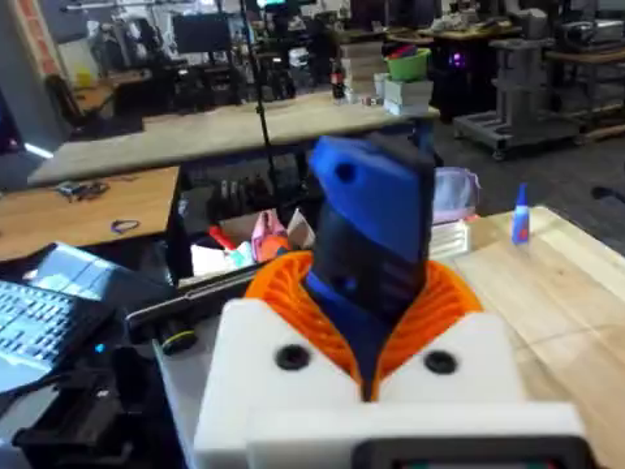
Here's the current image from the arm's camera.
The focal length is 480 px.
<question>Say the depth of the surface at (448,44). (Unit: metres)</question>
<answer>That's 4.220 m.</answer>
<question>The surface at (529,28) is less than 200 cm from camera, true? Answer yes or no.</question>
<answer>no</answer>
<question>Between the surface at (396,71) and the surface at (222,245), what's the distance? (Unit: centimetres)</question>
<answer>147.2 cm or so.</answer>
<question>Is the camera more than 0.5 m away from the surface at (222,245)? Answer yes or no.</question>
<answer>yes</answer>
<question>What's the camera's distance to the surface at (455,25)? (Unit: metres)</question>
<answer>The surface at (455,25) sits about 4.267 m away.</answer>
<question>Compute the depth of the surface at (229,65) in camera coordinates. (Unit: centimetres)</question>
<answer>It's about 357.5 cm away.</answer>
